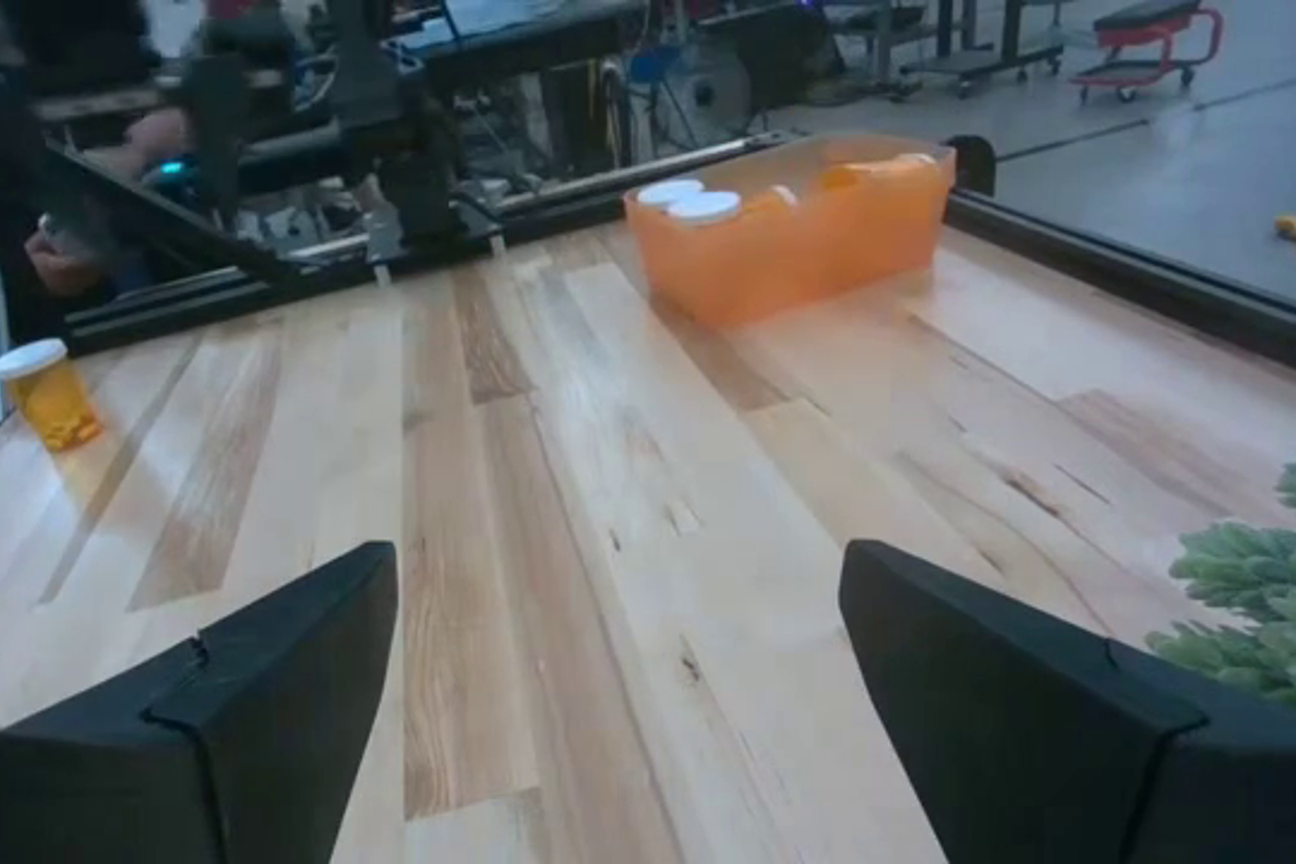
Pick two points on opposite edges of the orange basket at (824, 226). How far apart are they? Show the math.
Physical size ≈ 20.3 cm
Opposite edges: (646, 270), (952, 174)
Size in the image = √((952 − 646)² + (270 − 174)²) = 321 px
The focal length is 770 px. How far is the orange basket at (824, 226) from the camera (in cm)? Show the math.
Distance from the camera = focal length × physical size / size in the image = 770 × 20.3 / 321 = 48.7 cm
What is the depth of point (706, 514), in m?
0.338
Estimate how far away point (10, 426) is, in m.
0.593
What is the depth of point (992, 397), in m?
0.370
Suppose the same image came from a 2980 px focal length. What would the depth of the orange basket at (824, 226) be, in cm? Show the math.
Distance from the camera = focal length × physical size / size in the image = 2980 × 20.3 / 321 = 188.5 cm
